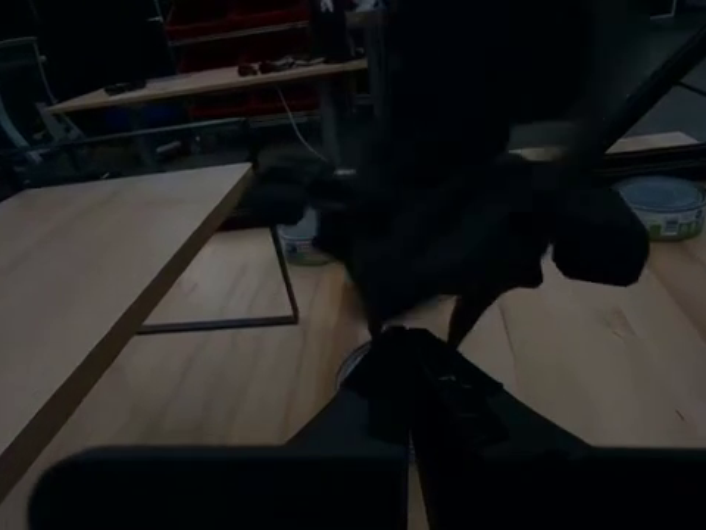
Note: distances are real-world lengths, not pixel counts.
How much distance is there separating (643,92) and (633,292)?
0.841 ft

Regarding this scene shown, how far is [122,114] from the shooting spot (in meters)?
3.037

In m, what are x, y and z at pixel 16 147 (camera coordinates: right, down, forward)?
(-1.942, -0.676, 2.805)

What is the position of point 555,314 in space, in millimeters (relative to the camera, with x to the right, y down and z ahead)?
(164, 40, 379)

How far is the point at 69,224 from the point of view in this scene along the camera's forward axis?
305 millimetres

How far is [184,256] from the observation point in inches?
9.86

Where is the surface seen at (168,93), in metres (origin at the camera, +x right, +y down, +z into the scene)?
(-1.028, -0.954, 2.686)

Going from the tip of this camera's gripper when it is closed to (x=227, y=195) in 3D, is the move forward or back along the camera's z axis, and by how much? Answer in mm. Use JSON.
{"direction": "forward", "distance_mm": 198}

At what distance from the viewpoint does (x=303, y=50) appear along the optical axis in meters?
3.147

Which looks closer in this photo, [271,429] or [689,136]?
[271,429]

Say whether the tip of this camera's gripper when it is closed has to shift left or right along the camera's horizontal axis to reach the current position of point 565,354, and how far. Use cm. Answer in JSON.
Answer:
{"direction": "right", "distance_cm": 14.0}

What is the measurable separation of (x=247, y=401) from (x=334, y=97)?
2.861m

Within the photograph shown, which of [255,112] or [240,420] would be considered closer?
[240,420]

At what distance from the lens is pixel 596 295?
0.391m

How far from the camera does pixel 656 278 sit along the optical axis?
398 mm

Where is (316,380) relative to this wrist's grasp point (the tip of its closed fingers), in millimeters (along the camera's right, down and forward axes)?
(-41, 67, 250)

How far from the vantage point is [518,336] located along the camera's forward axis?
364 millimetres

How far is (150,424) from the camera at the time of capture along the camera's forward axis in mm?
345

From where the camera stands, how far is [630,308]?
372 millimetres

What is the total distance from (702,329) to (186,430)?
380mm

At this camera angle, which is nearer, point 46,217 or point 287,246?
point 46,217

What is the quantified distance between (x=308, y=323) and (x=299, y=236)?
0.379 ft

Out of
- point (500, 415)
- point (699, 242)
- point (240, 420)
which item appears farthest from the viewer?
point (699, 242)

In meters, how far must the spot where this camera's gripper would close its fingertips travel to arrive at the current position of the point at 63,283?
0.197

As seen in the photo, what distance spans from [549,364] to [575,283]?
0.109m

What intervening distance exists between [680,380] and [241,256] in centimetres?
43.6

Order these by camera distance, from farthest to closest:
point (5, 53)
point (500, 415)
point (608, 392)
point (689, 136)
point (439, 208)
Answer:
1. point (5, 53)
2. point (689, 136)
3. point (608, 392)
4. point (439, 208)
5. point (500, 415)
